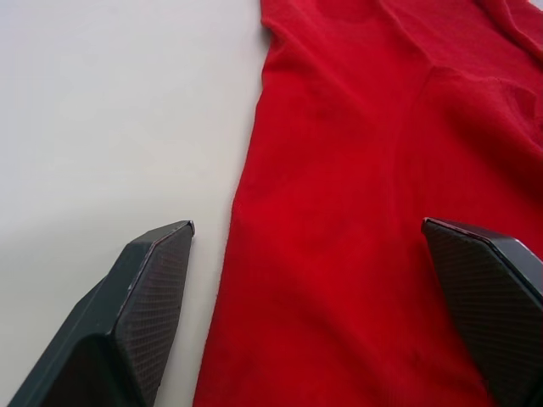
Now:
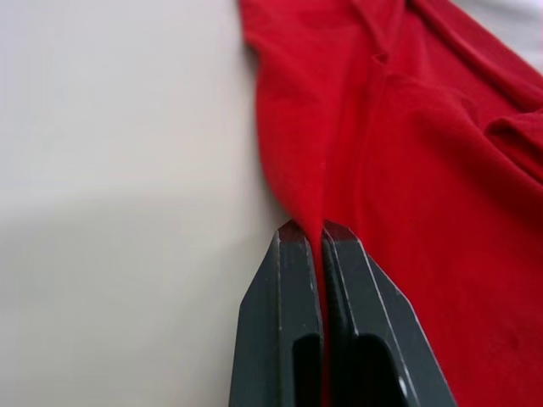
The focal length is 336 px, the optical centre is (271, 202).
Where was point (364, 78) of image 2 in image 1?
[392, 81]
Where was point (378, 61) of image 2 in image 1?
[402, 61]
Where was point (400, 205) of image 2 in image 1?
[453, 206]
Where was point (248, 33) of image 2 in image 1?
[270, 50]
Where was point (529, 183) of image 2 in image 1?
out of view
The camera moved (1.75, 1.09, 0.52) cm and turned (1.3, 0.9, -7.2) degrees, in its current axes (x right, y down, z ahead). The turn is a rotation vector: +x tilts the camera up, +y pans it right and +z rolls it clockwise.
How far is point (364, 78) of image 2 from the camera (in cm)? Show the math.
In image 1: (392, 81)
Lens distortion: small
Corrected for the turn = (392, 81) rotated by (-1.3, -0.9, 7.2) degrees = (399, 106)
Shift in x = 399 - 364 = 35 px
Pixels from centre = 399 - 271 = 128 px
Depth = (focal length * move right - pixels from centre * move ahead) / shift = (336 * 1.75 - 128 * 0.52) / 35 = (588 - 66.56) / 35 = 521.44 / 35 = 14.9 cm
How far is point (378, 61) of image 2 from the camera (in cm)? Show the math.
In image 1: (402, 61)
Lens distortion: small
Corrected for the turn = (402, 61) rotated by (-1.3, -0.9, 7.2) degrees = (411, 88)
Shift in x = 411 - 378 = 33 px
Pixels from centre = 411 - 271 = 140 px
Depth = (focal length * move right - pixels from centre * move ahead) / shift = (336 * 1.75 - 140 * 0.52) / 33 = (588 - 72.8) / 33 = 515.2 / 33 = 15.6 cm
